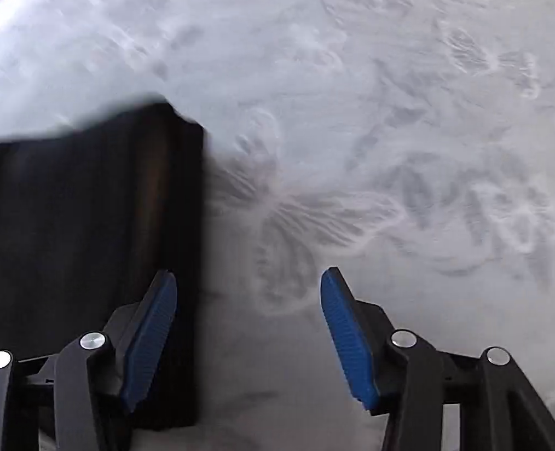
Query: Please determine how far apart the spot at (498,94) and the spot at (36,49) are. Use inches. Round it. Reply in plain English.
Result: Best guess: 22 in.
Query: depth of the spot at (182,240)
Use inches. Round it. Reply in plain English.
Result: About 7 in.
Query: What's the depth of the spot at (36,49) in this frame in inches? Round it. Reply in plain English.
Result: Around 13 in.
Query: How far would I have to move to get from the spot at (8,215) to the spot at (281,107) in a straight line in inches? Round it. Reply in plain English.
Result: Somewhere around 8 in.
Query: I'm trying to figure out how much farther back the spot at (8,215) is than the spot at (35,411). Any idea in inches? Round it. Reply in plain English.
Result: The spot at (8,215) is farther by 4 in.
